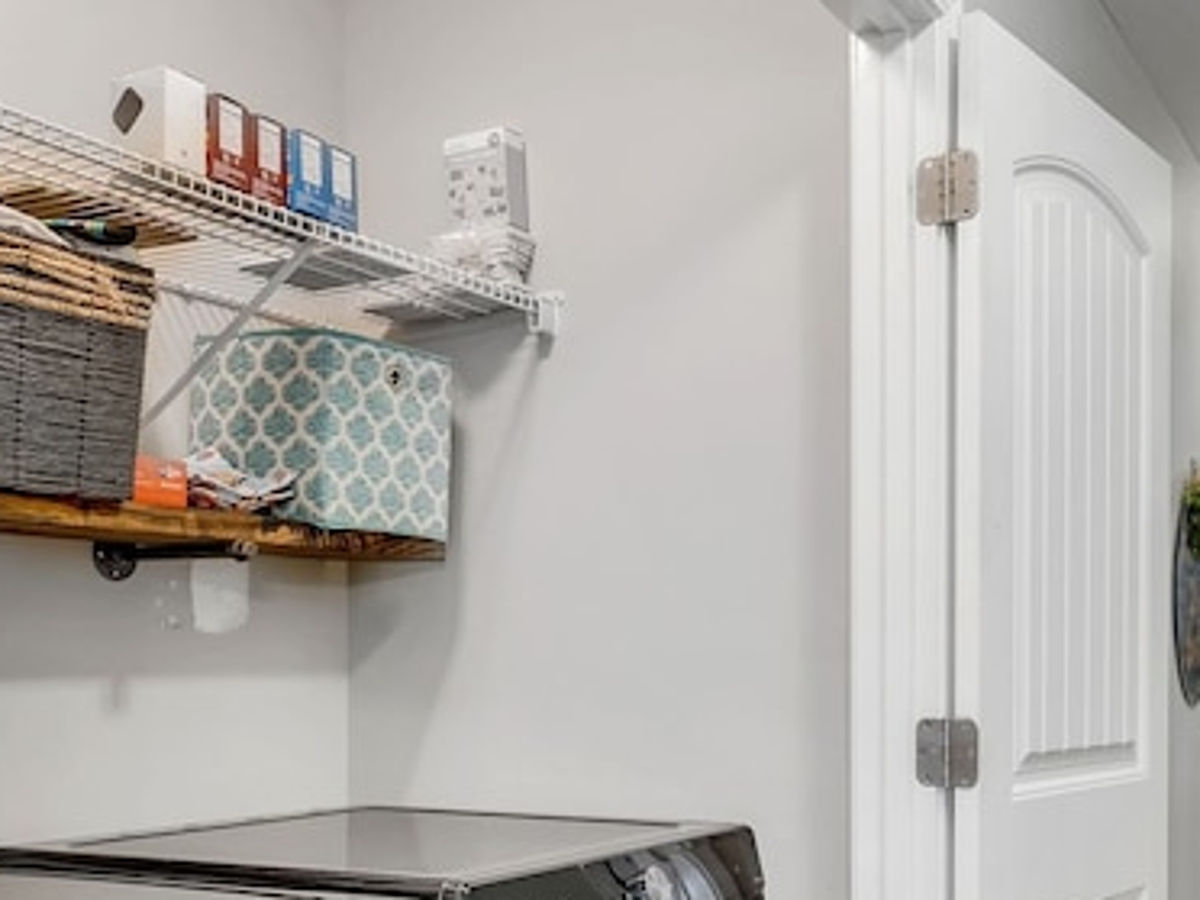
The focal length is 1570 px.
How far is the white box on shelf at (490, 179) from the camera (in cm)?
235.2
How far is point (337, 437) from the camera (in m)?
2.145
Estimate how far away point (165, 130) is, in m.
1.825
